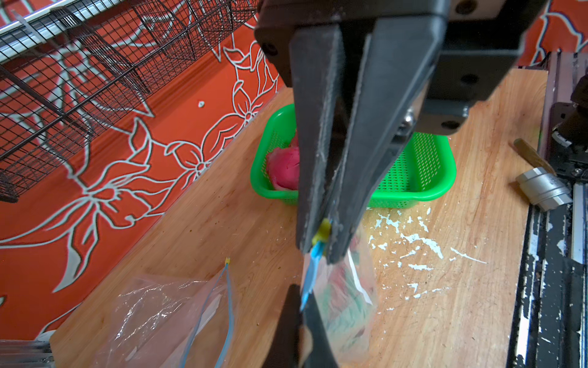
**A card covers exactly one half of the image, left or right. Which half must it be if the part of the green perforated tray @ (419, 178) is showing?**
Left.

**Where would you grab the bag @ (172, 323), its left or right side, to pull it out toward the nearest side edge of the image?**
Left.

